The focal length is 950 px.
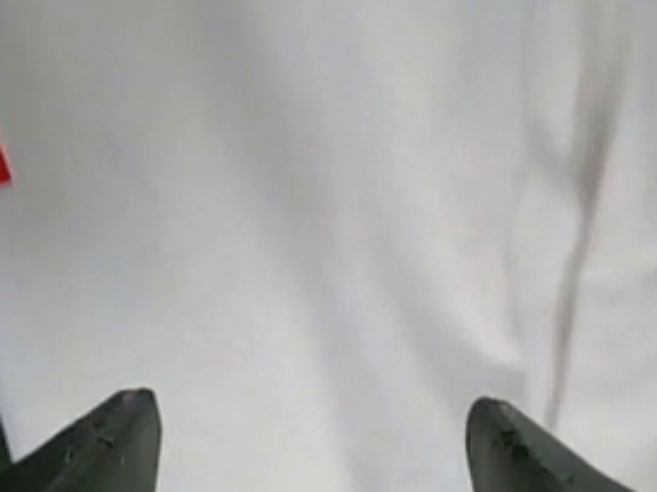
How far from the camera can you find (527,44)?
0.646 feet

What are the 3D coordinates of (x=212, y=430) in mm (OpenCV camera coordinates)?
(-28, 44, 222)

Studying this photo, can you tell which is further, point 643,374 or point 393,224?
point 643,374

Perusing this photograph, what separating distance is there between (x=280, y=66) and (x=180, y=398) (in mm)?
80

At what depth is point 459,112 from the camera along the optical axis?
20.0 cm

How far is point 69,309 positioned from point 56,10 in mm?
62

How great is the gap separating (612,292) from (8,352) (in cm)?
14.2

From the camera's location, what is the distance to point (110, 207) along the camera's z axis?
0.625ft

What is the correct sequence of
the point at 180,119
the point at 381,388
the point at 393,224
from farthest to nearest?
the point at 381,388 > the point at 393,224 > the point at 180,119

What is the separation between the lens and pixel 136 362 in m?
0.208

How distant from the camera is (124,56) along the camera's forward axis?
0.178m

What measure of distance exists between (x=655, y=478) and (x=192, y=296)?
146 millimetres

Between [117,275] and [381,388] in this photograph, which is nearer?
[117,275]

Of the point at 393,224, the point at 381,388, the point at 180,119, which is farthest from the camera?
the point at 381,388

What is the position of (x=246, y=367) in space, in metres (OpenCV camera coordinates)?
(-0.019, 0.028, 0.216)

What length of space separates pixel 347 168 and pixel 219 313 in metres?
0.043

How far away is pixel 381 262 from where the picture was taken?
0.697ft

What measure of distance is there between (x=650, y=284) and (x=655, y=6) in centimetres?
7.0

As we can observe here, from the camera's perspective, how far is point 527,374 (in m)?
0.238

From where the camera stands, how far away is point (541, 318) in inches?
9.09

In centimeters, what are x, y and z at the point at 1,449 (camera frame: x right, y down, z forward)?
(-7.3, 4.6, 20.8)

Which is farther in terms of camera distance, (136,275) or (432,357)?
(432,357)

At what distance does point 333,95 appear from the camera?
0.189 m
